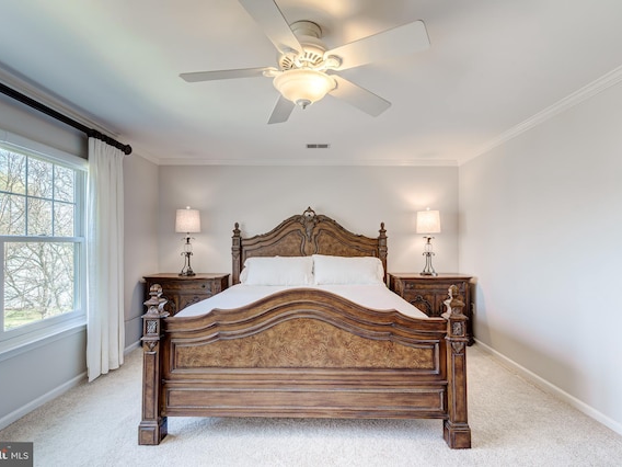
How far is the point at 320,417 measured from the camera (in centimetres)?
207

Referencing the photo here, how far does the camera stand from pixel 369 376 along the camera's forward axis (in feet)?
6.90

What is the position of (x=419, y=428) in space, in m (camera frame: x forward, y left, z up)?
(2.25, -0.76, -1.35)

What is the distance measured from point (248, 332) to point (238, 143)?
7.63 ft

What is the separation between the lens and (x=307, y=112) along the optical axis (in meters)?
2.82

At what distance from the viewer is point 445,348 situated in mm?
2109

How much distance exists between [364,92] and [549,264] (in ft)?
7.61

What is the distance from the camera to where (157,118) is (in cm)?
294

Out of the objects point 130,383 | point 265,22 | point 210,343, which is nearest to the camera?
point 265,22

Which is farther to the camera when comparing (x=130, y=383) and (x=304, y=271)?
(x=304, y=271)

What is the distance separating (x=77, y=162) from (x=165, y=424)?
2359mm

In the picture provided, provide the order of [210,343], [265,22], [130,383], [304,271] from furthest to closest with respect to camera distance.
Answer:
[304,271] → [130,383] → [210,343] → [265,22]

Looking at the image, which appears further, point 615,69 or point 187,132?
point 187,132

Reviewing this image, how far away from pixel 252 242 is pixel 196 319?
2277mm

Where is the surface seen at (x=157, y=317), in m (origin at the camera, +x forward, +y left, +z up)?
(2.07, 0.99, -0.54)

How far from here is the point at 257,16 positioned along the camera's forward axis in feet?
4.14

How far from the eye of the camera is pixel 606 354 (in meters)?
2.32

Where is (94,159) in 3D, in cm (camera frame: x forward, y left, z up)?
(298, 201, 69)

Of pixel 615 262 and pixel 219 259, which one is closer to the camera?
pixel 615 262

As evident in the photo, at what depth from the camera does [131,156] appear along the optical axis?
377 cm

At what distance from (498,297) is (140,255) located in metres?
4.21

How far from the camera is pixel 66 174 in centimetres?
292

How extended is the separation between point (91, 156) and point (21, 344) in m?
1.65
